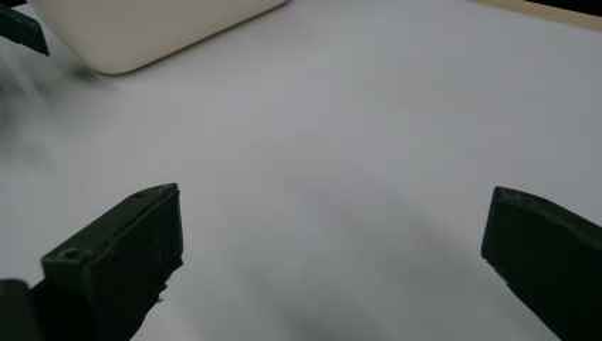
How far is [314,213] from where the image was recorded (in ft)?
0.572

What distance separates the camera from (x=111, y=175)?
0.205 metres

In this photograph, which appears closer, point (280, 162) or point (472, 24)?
point (280, 162)

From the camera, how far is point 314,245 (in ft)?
0.531

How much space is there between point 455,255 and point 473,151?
0.252ft

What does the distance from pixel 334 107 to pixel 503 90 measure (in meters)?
0.129

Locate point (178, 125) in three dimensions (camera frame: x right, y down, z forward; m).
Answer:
(-0.093, -0.034, 0.234)

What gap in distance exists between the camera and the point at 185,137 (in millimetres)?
224

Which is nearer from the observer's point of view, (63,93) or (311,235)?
(311,235)

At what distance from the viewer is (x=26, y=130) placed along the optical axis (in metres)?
0.242

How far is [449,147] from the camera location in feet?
0.655

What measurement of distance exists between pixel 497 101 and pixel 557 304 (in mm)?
196

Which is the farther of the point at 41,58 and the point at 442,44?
the point at 41,58

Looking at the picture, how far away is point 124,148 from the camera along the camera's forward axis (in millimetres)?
221

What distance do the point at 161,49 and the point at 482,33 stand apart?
0.302 meters

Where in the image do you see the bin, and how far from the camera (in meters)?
[142, 27], 0.264 meters

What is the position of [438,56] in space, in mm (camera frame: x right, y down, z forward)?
(121, -101, 271)

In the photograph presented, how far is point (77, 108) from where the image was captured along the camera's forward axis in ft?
0.842
